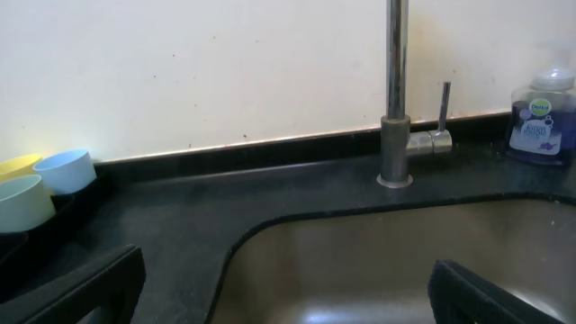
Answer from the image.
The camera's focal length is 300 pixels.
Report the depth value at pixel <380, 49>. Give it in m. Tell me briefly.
The distance between the lens and pixel <380, 49> is 0.437 m.

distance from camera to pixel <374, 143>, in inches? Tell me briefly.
Measured from the camera, pixel <374, 143> is 19.2 in away.

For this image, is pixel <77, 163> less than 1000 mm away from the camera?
yes

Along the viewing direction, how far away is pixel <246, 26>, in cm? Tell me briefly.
The distance between the lens and pixel <246, 26> is 43.2 cm.

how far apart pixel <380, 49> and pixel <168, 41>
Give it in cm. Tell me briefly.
distance from pixel <380, 49> to pixel <168, 41> is roughly 31.8 cm

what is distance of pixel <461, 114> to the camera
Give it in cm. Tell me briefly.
The camera sees pixel <461, 114> at a depth of 47.7 cm.

